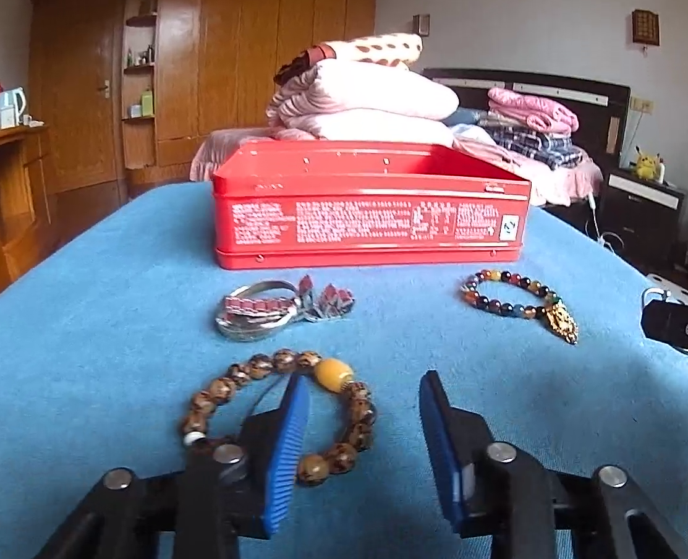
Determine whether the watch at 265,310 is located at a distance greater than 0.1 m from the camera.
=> Yep
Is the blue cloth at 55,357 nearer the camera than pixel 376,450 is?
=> Nope
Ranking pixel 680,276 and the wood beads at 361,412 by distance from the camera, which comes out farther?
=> Pixel 680,276
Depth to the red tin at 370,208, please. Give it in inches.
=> 10.1 in
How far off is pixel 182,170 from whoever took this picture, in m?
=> 3.127 m
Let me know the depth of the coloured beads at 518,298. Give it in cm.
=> 23.4 cm
